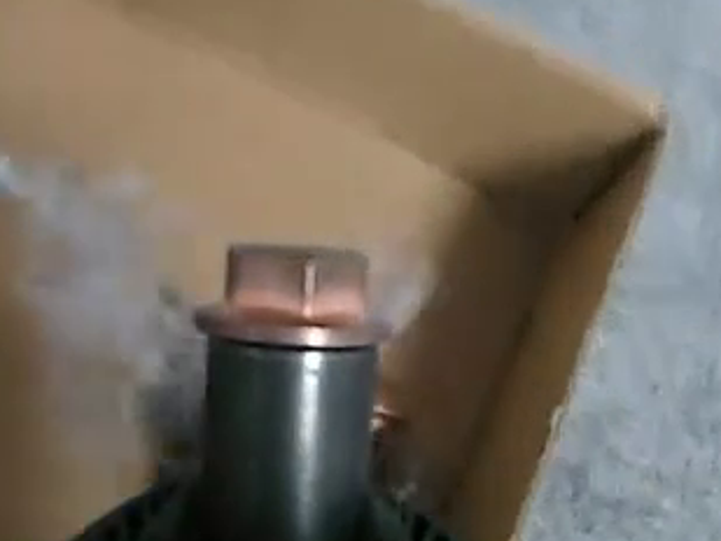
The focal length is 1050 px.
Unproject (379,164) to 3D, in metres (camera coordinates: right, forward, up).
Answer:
(0.005, 0.267, 0.027)

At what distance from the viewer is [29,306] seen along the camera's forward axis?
234 millimetres

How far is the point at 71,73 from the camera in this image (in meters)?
0.262

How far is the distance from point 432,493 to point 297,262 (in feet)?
0.435

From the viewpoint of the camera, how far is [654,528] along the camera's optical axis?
24.2 centimetres

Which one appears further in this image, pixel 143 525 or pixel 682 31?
pixel 682 31

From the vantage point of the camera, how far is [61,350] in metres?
0.231

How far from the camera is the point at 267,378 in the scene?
0.361ft

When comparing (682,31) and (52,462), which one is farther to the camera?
(682,31)

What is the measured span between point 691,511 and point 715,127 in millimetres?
112

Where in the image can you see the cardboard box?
(334,40)

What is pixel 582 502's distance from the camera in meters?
0.241

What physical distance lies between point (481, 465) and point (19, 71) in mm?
146

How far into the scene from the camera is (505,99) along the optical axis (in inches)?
9.47

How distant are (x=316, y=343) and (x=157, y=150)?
0.159 meters

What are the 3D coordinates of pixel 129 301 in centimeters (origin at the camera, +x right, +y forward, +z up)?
(-5.3, 23.9, -0.7)

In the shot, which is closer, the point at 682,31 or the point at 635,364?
the point at 635,364

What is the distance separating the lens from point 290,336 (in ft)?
0.361
